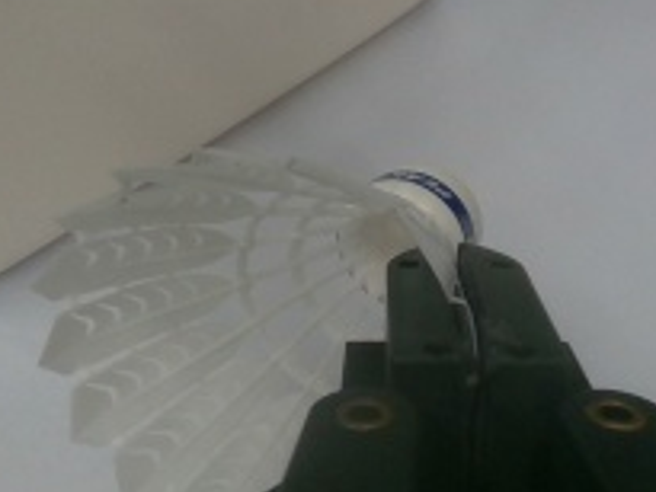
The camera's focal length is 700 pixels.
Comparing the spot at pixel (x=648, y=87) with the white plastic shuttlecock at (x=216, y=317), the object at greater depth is the spot at pixel (x=648, y=87).
